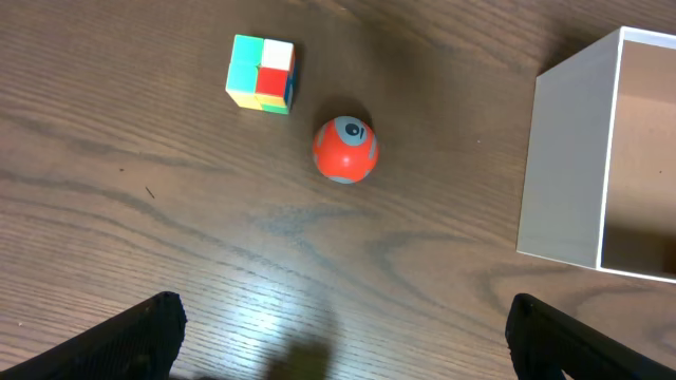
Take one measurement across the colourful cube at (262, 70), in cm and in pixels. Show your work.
True size ~ 6.3 cm
Endpoints: (256, 109), (268, 40)
Size in the image = sqrt((268 - 256)**2 + (109 - 40)**2) = 70 px
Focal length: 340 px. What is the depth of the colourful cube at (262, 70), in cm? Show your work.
Distance = focal length * true size / size in the image = 340 * 6.3 / 70 = 30.6 cm
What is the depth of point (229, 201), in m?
0.329
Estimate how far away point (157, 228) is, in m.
0.323
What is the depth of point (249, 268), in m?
0.328
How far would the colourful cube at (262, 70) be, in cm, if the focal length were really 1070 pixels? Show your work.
Distance = focal length * true size / size in the image = 1070 * 6.3 / 70 = 96.3 cm
